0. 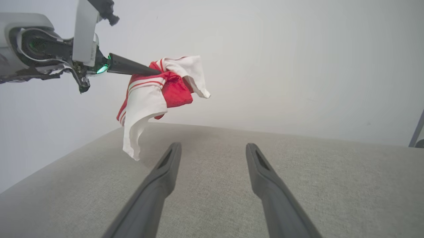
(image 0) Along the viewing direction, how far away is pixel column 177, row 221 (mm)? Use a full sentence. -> The depth of pixel column 177, row 221 is 200 mm.
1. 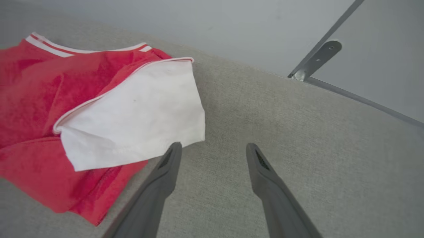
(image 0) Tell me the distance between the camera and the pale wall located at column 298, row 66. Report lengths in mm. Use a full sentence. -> The estimated depth of the pale wall located at column 298, row 66 from the camera is 453 mm.
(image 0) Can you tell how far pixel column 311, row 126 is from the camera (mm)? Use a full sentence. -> Pixel column 311, row 126 lies at roughly 506 mm from the camera.
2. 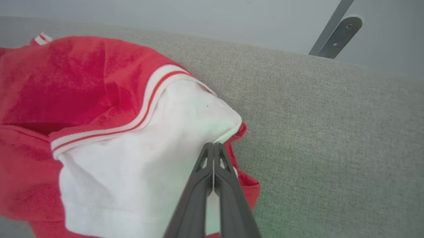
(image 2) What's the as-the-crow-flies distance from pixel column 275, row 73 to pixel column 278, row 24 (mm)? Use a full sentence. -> From pixel column 275, row 73 to pixel column 278, row 24 it is 234 mm.
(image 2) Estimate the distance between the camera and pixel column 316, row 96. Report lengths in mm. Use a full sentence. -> Pixel column 316, row 96 sits 159 mm from the camera.
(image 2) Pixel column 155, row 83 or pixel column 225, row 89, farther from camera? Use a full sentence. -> For pixel column 155, row 83 versus pixel column 225, row 89, the deeper object is pixel column 225, row 89.
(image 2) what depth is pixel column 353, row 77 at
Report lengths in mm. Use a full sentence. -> Measured from the camera, pixel column 353, row 77 is 166 mm away.
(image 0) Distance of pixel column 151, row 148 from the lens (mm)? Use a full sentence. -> The image puts pixel column 151, row 148 at a depth of 378 mm.
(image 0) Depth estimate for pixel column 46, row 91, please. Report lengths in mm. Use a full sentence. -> The estimated depth of pixel column 46, row 91 from the camera is 788 mm.
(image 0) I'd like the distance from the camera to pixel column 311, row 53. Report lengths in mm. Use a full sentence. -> Pixel column 311, row 53 sits 425 mm from the camera.
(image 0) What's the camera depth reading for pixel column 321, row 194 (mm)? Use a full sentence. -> From the lens, pixel column 321, row 194 is about 196 mm away.
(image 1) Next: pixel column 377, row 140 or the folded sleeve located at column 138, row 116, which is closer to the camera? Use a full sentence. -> Of the two, pixel column 377, row 140 and the folded sleeve located at column 138, row 116, the one nearest the camera is the folded sleeve located at column 138, row 116.
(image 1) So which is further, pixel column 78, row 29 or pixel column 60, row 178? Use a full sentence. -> Out of pixel column 78, row 29 and pixel column 60, row 178, the one further from the camera is pixel column 78, row 29.
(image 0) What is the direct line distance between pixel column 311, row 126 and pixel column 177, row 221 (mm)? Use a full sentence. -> The vector from pixel column 311, row 126 to pixel column 177, row 221 has a length of 478 mm.
